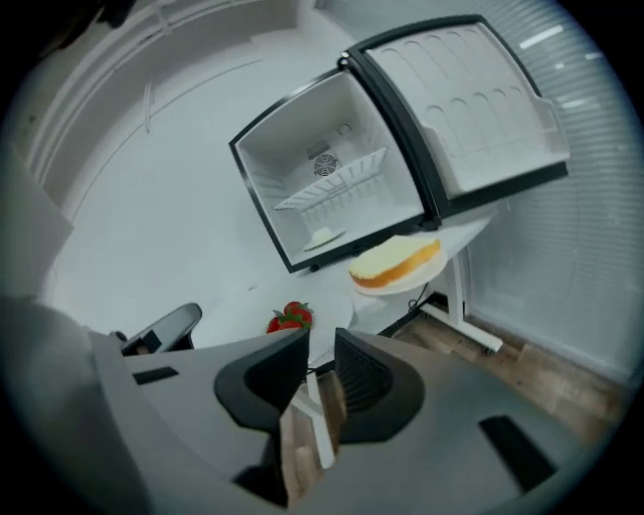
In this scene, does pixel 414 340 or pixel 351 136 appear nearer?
pixel 351 136

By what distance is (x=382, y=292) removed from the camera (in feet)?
0.603

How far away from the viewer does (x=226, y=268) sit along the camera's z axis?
0.722 metres

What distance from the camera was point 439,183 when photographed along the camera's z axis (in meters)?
0.238

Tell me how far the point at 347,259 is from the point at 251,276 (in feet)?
1.845

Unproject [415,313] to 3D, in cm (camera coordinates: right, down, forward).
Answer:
(67.9, 41.9, 97.1)

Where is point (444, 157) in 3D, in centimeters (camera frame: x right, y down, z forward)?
(20.9, -16.9, 19.1)

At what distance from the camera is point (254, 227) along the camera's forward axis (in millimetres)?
714

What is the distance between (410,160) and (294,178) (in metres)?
0.431

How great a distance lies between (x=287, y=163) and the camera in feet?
1.799

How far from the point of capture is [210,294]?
2.383 ft

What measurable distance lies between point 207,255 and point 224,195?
0.329 m

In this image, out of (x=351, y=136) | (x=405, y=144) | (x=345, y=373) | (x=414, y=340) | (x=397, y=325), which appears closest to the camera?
(x=345, y=373)

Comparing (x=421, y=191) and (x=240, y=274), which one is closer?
(x=421, y=191)

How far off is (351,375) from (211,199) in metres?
0.907

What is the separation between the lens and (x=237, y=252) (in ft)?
2.363

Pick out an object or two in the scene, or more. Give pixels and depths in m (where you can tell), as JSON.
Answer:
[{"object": "dish", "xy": [322, 238], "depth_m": 0.452}, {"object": "plate", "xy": [432, 271]}, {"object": "open fridge", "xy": [337, 182]}, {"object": "cake slice", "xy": [394, 261], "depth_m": 0.198}]

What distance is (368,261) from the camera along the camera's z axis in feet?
0.795
